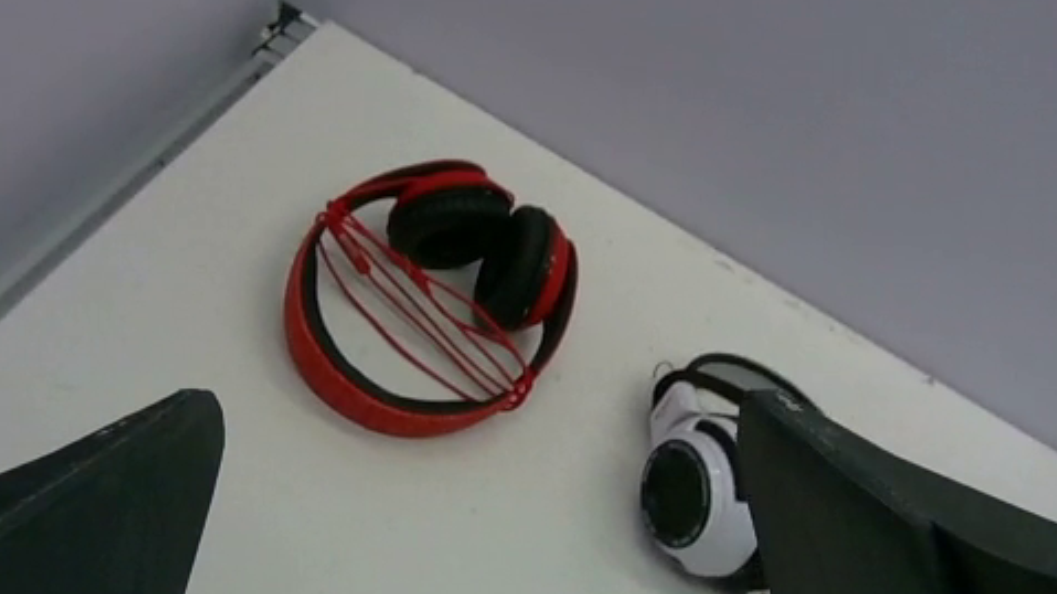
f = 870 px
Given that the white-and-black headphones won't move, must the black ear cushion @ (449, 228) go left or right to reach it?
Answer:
right
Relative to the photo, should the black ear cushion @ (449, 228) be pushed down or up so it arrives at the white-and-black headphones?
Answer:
down
